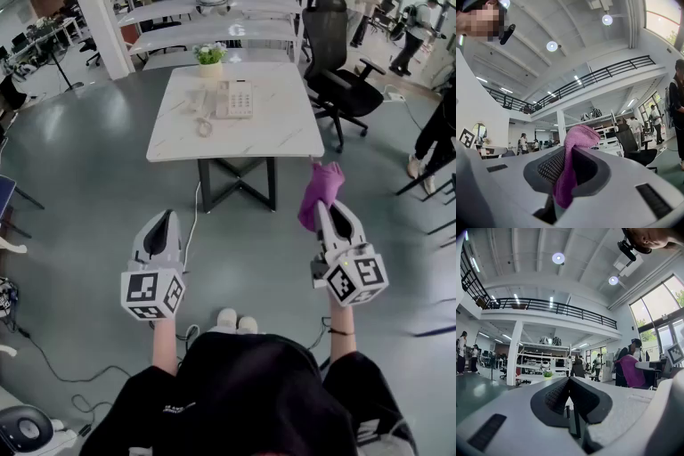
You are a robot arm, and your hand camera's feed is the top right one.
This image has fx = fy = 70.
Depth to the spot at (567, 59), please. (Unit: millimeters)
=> 3804 millimeters
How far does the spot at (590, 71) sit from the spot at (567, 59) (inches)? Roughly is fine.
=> 72 inches
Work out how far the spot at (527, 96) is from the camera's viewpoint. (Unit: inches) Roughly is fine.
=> 220 inches
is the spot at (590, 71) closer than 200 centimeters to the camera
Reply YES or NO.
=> NO
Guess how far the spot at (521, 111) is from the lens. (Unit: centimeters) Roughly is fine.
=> 397 centimeters
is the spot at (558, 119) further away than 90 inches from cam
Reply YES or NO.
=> YES
